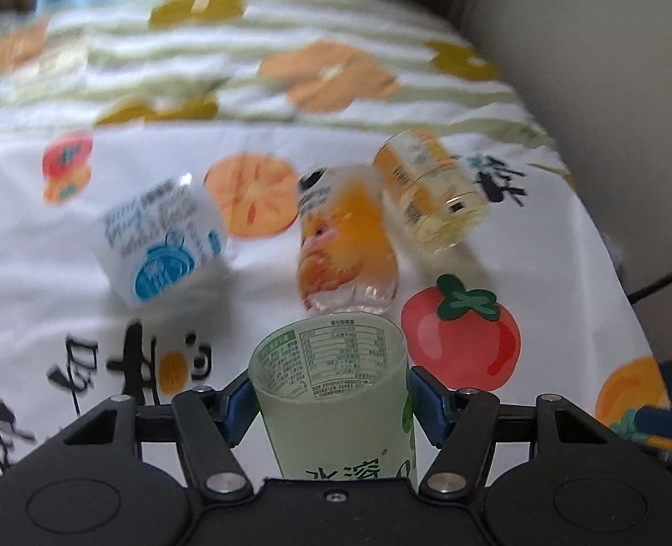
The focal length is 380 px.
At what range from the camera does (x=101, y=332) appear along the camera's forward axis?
0.21m

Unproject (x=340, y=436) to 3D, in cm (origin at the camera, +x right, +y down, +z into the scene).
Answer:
(0.1, 5.2, 11.0)

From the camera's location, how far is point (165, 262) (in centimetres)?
19.4

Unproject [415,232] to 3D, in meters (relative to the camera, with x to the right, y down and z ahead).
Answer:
(0.056, -0.029, 0.260)

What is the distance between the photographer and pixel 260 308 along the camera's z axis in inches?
9.24

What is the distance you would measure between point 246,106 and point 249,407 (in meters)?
0.60

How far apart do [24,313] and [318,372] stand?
8.81 inches

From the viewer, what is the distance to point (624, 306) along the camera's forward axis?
239mm

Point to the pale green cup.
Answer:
(334, 393)

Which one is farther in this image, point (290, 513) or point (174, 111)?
point (174, 111)

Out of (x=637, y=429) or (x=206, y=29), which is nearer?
(x=637, y=429)

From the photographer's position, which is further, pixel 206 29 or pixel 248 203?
pixel 206 29

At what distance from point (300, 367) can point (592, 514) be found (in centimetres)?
12.0

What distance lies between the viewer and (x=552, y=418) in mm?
79

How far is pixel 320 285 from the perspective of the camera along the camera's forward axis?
0.649ft

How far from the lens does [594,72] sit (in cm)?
63.9

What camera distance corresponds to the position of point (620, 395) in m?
0.22

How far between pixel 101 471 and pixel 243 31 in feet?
3.03
